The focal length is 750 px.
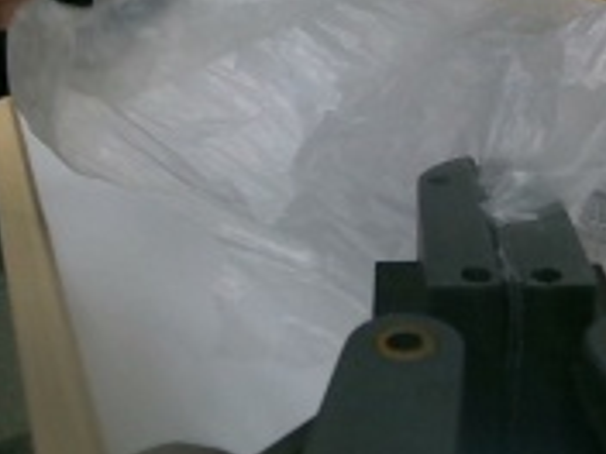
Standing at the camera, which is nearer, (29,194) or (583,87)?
(583,87)

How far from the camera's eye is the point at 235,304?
35.7cm

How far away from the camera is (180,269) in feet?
1.267

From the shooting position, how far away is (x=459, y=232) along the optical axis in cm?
9.7

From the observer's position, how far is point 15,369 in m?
1.332

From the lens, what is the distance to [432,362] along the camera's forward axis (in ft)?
0.232

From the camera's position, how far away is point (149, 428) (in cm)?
31.0

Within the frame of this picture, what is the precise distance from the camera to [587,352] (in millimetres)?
71

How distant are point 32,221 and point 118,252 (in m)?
0.071

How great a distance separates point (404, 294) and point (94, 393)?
0.264 m

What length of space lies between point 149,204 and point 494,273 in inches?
14.42

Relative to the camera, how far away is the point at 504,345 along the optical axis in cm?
8.5

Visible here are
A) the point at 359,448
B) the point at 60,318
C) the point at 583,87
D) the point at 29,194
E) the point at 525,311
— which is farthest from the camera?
the point at 29,194

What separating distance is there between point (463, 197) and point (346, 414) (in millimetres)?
57

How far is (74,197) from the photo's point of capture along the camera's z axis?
45.5 centimetres

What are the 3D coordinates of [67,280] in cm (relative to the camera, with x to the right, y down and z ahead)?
(-11.5, 2.6, 39.5)

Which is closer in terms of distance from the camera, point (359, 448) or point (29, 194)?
point (359, 448)

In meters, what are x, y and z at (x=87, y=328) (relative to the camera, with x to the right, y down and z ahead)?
(-0.096, 0.046, 0.364)

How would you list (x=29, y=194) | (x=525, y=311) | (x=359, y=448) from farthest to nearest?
(x=29, y=194) → (x=525, y=311) → (x=359, y=448)

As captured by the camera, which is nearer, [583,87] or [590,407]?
[590,407]

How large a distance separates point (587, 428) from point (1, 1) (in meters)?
0.290

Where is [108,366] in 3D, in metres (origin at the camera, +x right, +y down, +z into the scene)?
(-0.082, 0.059, 0.343)

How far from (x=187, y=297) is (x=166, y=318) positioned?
1.5cm
